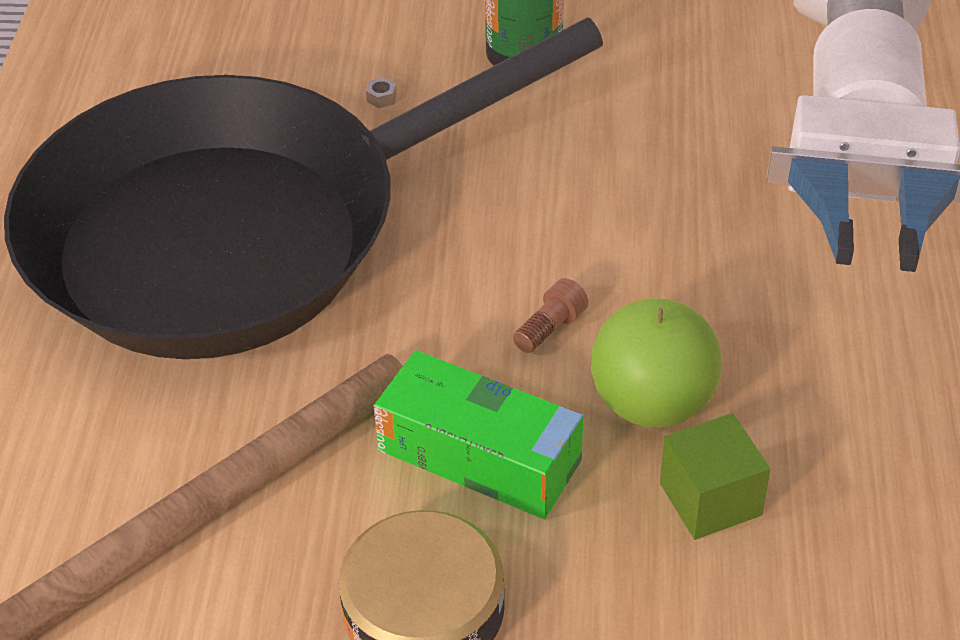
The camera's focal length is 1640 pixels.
Input: Tell me how far it is between the block at (714, 475) and the box at (479, 433). Give it in metres. Reply in plain English.
Output: A straight line from the block at (714, 475) to the box at (479, 433) would be 0.128 m long.
Input: how far away is the nut at (381, 92) from the camera in this shot
Give it in metres. Reply in plain English.
Output: Looking through the camera, the nut at (381, 92) is about 1.160 m away.
Input: Judging from the image, how far is the can at (422, 580) from the nut at (381, 92), in metres? Reply in plain English.
Output: The distance of the can at (422, 580) from the nut at (381, 92) is about 0.437 m.
Input: Now find how far the point at (636, 354) is from the point at (514, 355). Give it in metres. Reply in plain English.
Output: The point at (636, 354) lies at a distance from the point at (514, 355) of about 0.107 m.
Input: Quick one: depth of the block at (714, 475), in metres? Reply in plain English.
Output: From the lens, the block at (714, 475) is about 0.872 m away.
Input: The point at (25, 324) from the point at (454, 552), distance, in metres? Reply in plain English.
Output: The point at (25, 324) and the point at (454, 552) are 0.335 m apart.
